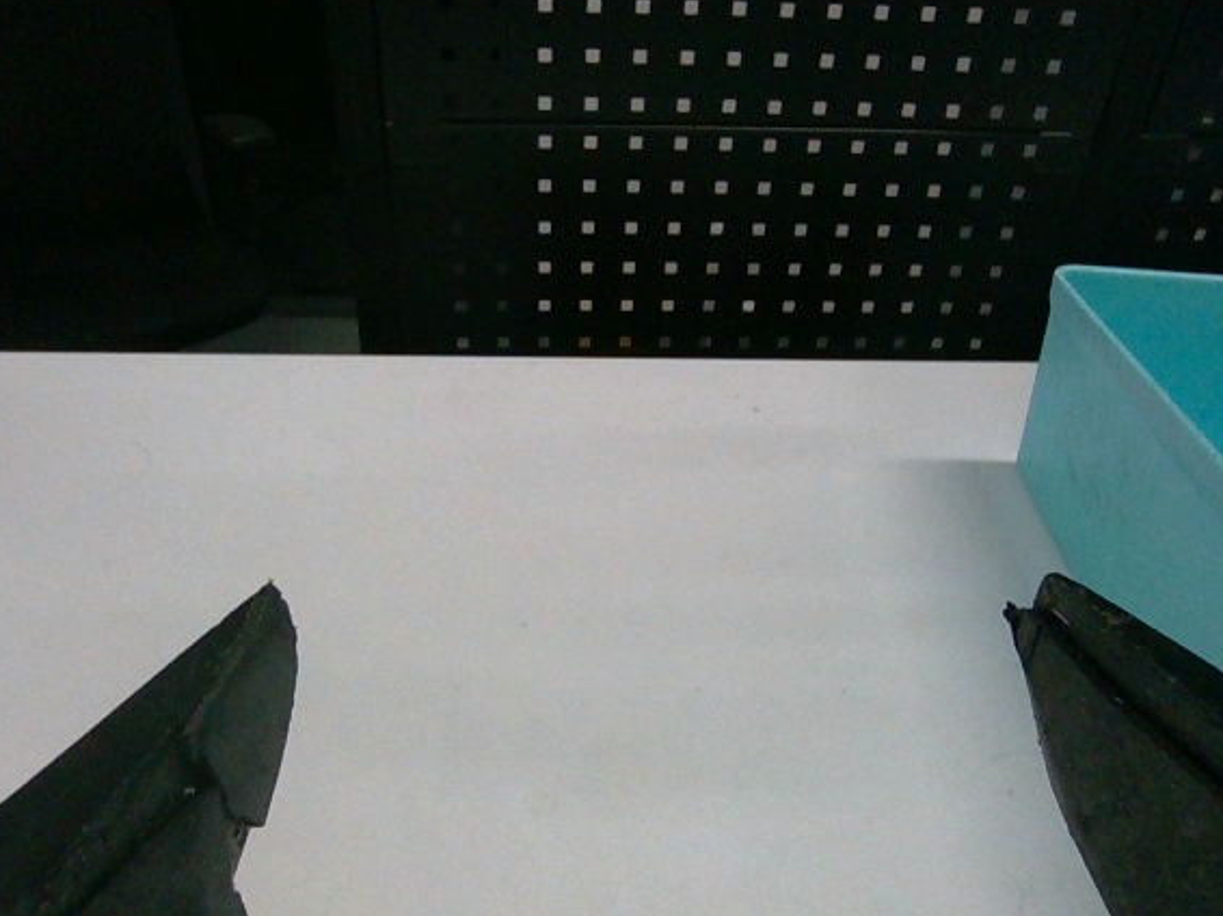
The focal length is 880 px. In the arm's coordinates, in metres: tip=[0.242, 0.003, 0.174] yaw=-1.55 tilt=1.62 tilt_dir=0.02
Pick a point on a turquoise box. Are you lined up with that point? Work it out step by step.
Turquoise box: pixel (1150, 448)
Spot straight below the gripper: below the image
Error right in the image ≈ 0.198 m
Error up in the image ≈ 0.199 m
Image right, in the arm's axes = (cos(yaw), sin(yaw)) = (cos(-1.55), sin(-1.55)) = (0.021, -1.000)
Image up, in the arm's axes = (-sin(yaw), cos(yaw)) = (1.000, 0.021)
Move = error right × image right + error up × image up = 0.198 × (0.021, -1.000) + 0.199 × (1.000, 0.021) = (0.203, -0.194) m
New position = tip + move = (0.242, 0.003) + (0.203, -0.194) = (0.445, -0.191) m
Length of the move = √(0.203² + (-0.194)²) = 0.281 m
Lined up (within 0.02 m)? 0.281 ≥ 0.02, so no
